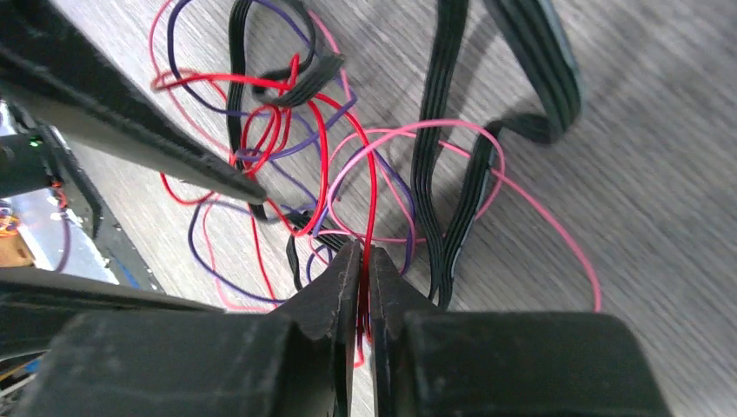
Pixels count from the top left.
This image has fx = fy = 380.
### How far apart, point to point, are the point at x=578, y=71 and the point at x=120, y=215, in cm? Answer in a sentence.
Taking depth into account, the point at x=578, y=71 and the point at x=120, y=215 are 40.0 cm apart.

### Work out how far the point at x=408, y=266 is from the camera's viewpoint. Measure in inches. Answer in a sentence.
The point at x=408, y=266 sits 6.0 in from the camera.

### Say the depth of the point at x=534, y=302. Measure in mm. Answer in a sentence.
Relative to the camera, the point at x=534, y=302 sits at a depth of 124 mm.

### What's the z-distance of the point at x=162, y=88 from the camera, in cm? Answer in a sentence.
The distance between the lens and the point at x=162, y=88 is 20.9 cm.

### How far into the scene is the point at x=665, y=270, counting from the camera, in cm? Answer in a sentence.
The range from the camera to the point at x=665, y=270 is 9.8 cm.

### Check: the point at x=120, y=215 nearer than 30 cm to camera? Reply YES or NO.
NO

